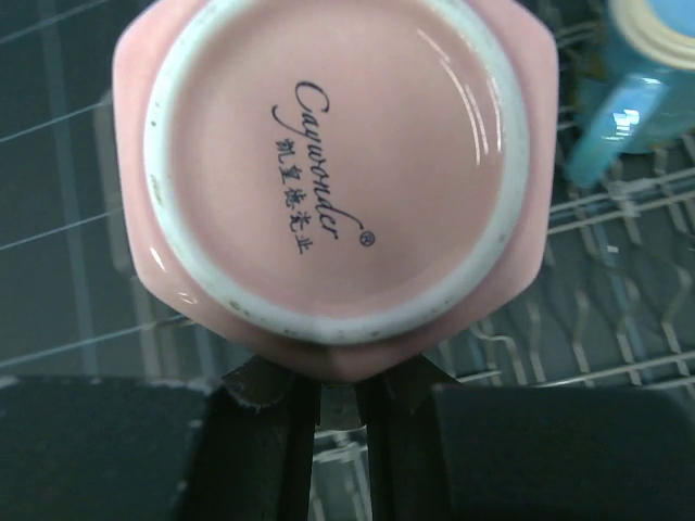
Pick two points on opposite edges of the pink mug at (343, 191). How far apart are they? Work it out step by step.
Physical size: about 7.6 cm
Edge pixels: (123, 191), (550, 191)
Apparent size = 550 - 123 = 427 px
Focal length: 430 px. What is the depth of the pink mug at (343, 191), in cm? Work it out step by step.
Depth = focal length * physical size / apparent size = 430 * 7.6 / 427 = 7.7 cm
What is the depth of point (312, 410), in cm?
9.9
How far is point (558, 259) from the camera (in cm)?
29.3
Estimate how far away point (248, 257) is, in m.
0.073
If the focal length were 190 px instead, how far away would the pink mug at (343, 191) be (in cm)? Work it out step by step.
Depth = focal length * physical size / apparent size = 190 * 7.6 / 427 = 3.4 cm
